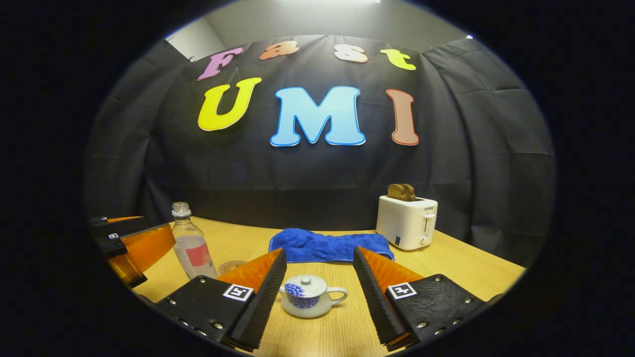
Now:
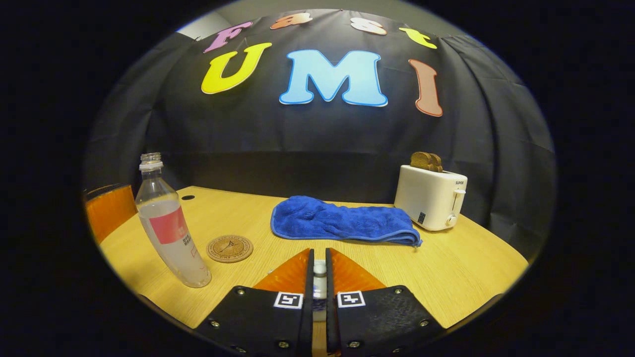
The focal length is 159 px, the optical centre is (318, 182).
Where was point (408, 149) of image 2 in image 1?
[386, 181]
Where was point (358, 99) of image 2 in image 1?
[339, 140]
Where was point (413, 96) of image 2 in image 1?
[390, 129]
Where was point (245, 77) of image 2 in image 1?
[238, 116]
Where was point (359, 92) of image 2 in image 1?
[340, 132]
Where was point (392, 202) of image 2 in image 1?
[373, 228]
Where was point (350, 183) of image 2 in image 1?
[336, 214]
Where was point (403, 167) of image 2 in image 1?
[380, 198]
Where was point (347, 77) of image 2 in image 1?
[329, 117]
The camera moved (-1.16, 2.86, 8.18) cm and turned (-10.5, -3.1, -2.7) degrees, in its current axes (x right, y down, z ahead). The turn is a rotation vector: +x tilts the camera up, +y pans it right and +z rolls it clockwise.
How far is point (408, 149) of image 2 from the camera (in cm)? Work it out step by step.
In image 1: (386, 181)
Lens distortion: too large to triangulate
Depth by eye ≈ 49.2 cm
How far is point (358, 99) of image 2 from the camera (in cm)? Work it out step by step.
In image 1: (339, 140)
Lens distortion: too large to triangulate
Depth by eye ≈ 45.6 cm
